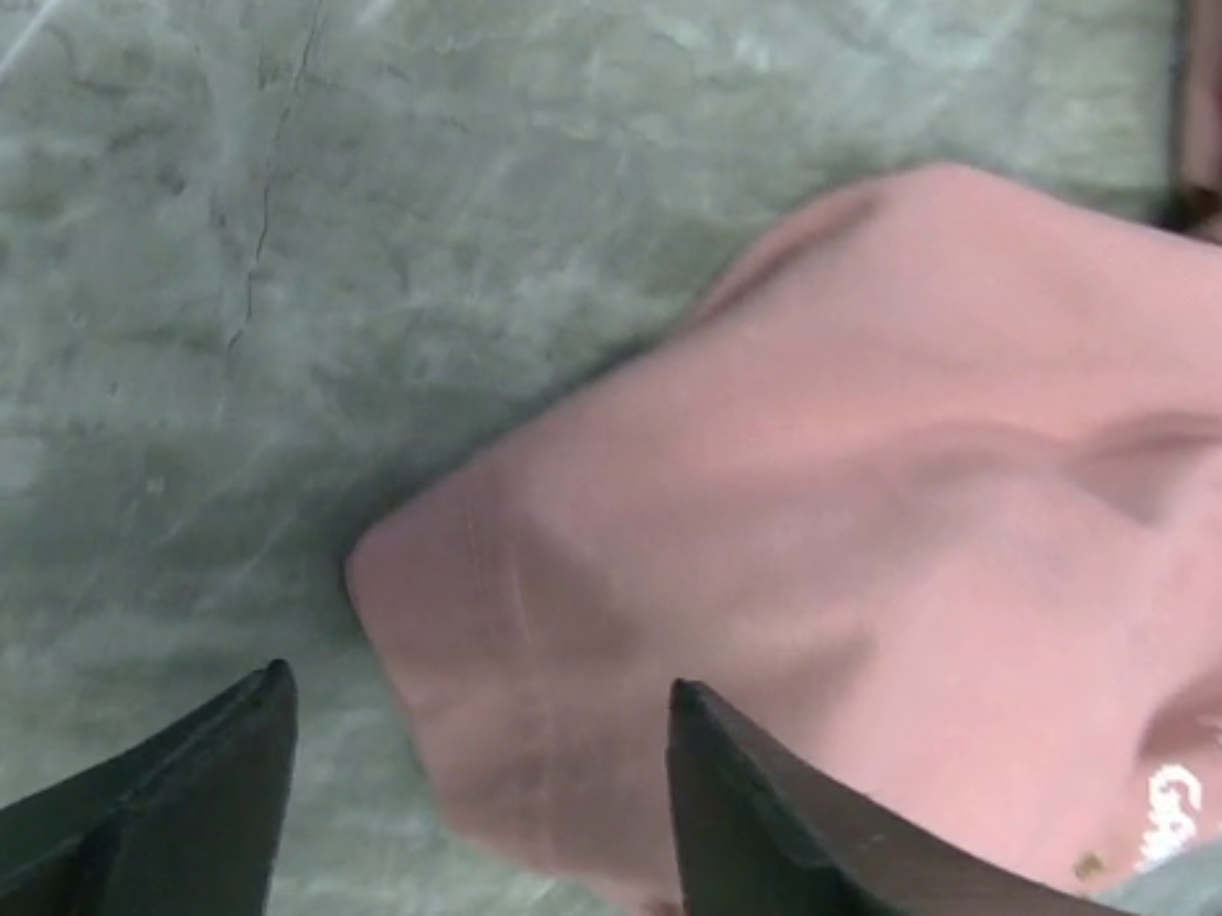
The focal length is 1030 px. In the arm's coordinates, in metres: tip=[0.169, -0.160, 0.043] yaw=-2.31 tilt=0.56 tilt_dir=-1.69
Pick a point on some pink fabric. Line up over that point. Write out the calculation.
Pink fabric: at (979, 488)
Spot straight below the gripper: (408, 598)
Offset right in the image ~ 0.098 m
Offset up in the image ~ 0.011 m
Image right, in the arm's axes = (cos(yaw), sin(yaw)) = (cos(-2.31), sin(-2.31)) = (-0.674, -0.739)
Image up, in the arm's axes = (-sin(yaw), cos(yaw)) = (0.739, -0.674)
Move = offset right * image right + offset up * image up = 0.098 * (-0.674, -0.739) + 0.011 * (0.739, -0.674) = (-0.058, -0.080) m
Target = tip + move = (0.169, -0.160) + (-0.058, -0.080) = (0.111, -0.240) m
Distance to move = sqrt((-0.058)**2 + (-0.080)**2) = 0.099 m
Lined up to begin with (within 0.02 m)? 0.099 >= 0.02, so no
